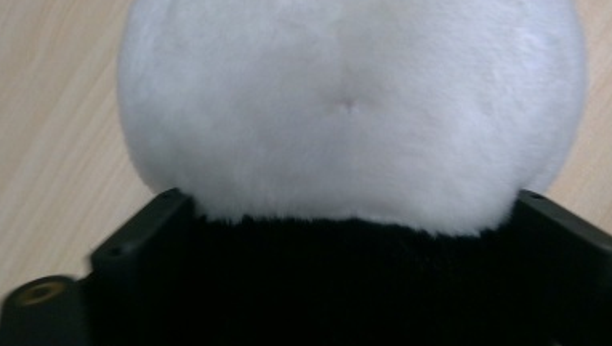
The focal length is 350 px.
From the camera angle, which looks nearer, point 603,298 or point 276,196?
point 603,298

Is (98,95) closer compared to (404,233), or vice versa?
(404,233)

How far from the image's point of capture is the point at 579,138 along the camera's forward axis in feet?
0.536

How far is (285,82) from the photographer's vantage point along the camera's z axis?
0.105 meters

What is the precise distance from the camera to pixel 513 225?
0.307 ft

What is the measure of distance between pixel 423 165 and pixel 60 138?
20.1 centimetres

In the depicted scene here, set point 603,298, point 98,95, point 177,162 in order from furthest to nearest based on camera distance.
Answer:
point 98,95 → point 177,162 → point 603,298

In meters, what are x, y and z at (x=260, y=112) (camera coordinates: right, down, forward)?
(-0.014, -0.018, 0.107)

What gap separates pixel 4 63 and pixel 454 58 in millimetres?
243

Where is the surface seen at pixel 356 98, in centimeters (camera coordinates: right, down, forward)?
(1.5, -2.2, 10.2)

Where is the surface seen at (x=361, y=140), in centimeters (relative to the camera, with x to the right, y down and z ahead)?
(1.6, -0.9, 10.0)

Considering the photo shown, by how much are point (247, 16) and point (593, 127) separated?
0.549ft

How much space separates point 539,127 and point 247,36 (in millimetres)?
93

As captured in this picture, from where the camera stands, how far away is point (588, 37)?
0.538 ft

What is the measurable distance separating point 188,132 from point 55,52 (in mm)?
147

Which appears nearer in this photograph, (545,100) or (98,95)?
(545,100)

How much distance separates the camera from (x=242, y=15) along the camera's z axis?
0.351ft

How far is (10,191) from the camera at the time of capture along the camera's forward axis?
0.203 m

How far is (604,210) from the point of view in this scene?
0.161 meters

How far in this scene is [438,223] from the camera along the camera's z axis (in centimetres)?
9.4

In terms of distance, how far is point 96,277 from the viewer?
0.069 m

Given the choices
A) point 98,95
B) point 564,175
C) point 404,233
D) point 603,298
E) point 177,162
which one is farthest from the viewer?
point 98,95

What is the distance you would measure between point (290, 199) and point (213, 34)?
0.058 meters
